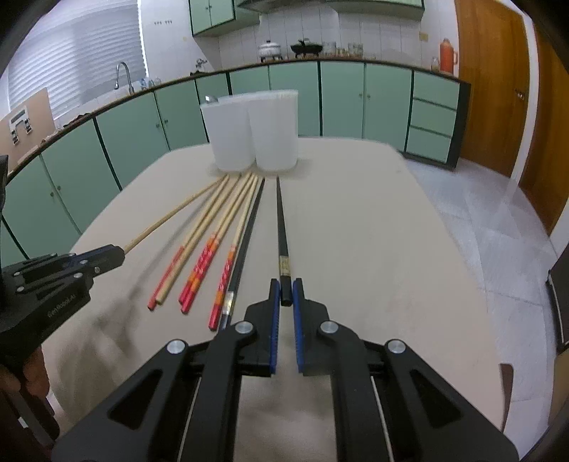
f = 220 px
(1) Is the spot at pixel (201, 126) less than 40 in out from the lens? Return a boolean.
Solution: False
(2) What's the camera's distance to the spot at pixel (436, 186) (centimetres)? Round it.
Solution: 120 cm
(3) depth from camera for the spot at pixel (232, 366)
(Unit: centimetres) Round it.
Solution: 5 cm
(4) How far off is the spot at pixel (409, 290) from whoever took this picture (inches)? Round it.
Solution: 6 in
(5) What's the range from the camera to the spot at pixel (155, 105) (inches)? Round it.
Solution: 46 in
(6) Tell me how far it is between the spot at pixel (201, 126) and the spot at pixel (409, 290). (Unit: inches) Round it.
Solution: 78 in
